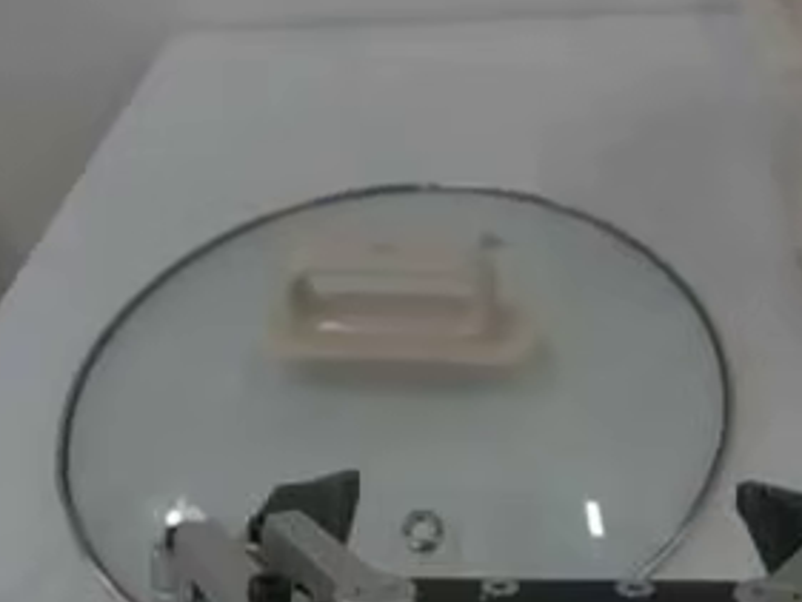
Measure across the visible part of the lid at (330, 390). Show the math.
Actual size ≈ 28.4 cm
Endpoints: (69, 402), (725, 372)
Apparent size = √((725 - 69)² + (402 - 372)²) = 657 px
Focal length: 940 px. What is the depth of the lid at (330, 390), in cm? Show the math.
Distance = focal length × actual size / apparent size = 940 × 28.4 / 657 = 40.6 cm
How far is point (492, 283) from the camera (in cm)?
39.5
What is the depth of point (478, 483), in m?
0.363
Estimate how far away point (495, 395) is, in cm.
39.6
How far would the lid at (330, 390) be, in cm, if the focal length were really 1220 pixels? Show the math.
Distance = focal length × actual size / apparent size = 1220 × 28.4 / 657 = 52.7 cm
